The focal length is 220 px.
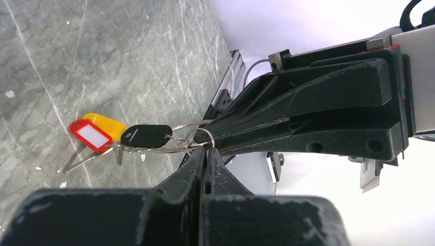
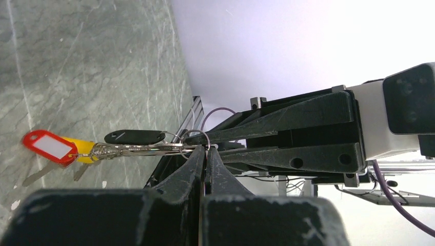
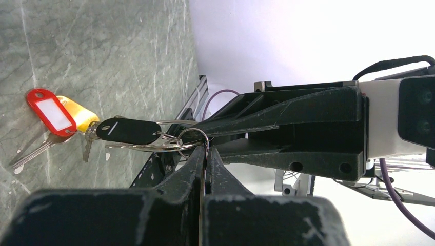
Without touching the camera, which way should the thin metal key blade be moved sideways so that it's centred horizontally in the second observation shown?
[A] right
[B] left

A

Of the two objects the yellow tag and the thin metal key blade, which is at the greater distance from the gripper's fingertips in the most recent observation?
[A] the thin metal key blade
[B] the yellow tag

A

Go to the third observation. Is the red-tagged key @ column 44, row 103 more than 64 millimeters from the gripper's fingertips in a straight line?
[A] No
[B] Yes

B

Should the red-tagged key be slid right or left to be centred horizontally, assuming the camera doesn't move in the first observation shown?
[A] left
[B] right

B

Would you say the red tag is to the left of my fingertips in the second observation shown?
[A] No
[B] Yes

B

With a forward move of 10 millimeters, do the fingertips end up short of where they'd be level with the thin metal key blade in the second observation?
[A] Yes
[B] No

A

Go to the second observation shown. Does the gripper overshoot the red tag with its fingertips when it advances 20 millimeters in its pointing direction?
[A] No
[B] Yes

A

